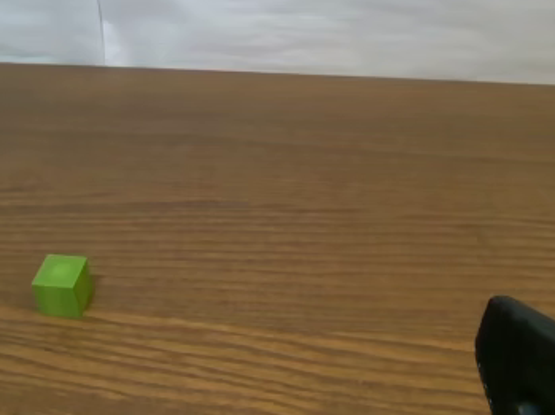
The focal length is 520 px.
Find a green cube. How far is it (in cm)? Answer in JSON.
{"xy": [61, 283], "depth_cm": 30.4}
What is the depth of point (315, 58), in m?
0.627
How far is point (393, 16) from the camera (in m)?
0.590
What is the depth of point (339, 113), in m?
0.546
